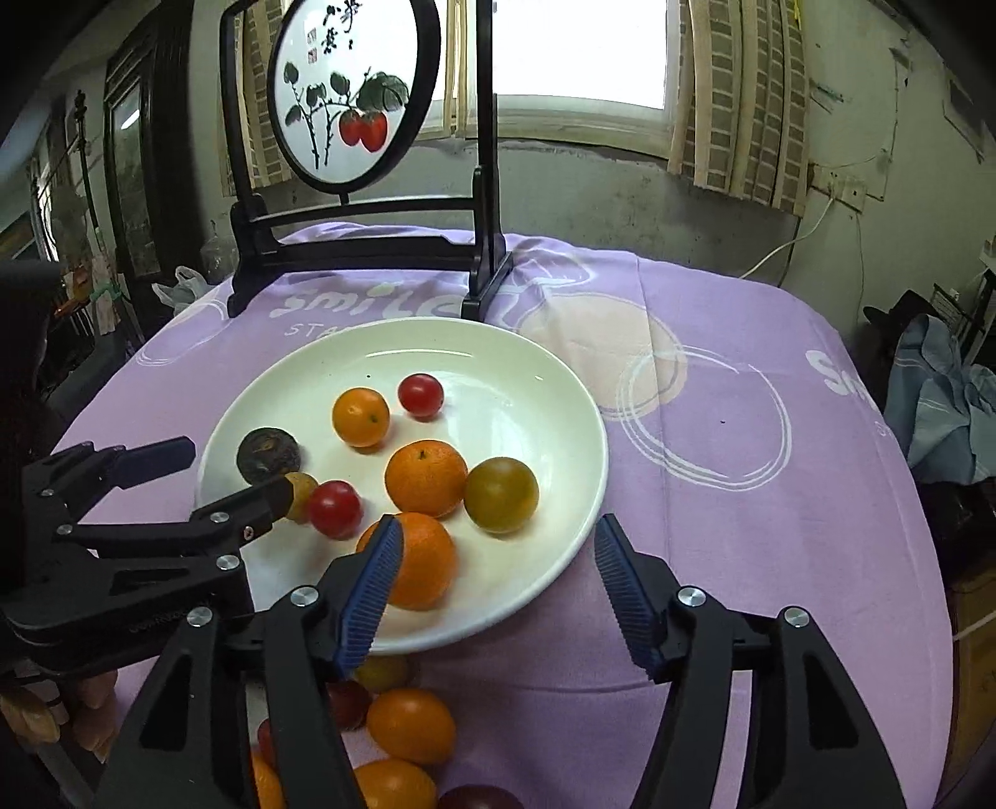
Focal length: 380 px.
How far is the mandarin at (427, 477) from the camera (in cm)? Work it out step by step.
Actual span: about 4.3 cm
Edge pixels: (385, 469), (465, 485)
Span in pixels = sqrt((465 - 385)^2 + (485 - 469)^2) = 82 px
Distance from the camera = focal length * actual span / span in pixels = 380 * 4.3 / 82 = 19.9 cm
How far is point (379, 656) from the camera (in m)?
0.138
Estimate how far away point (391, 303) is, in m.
0.379
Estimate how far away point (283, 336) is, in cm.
34.0
